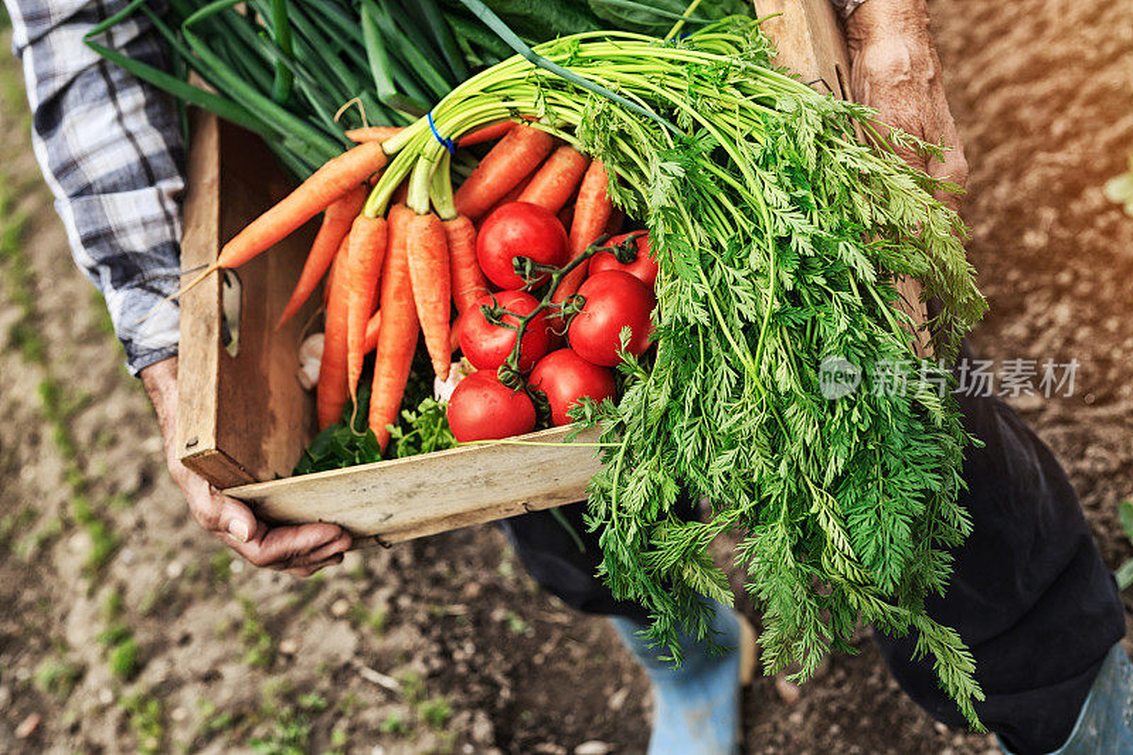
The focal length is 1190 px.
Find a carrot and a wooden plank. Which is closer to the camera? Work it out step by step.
Carrot: at (393, 330), depth ~ 96.0 cm
Wooden plank: at (434, 487), depth ~ 84.3 cm
Comparison: 84.3 < 96.0
Closer to the camera: wooden plank
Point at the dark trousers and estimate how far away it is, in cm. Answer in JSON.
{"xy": [986, 601], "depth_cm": 88.7}
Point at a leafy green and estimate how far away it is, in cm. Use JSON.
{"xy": [761, 340], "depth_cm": 70.4}
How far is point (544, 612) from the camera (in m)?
1.285
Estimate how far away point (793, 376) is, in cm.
70.2
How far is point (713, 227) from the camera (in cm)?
74.4
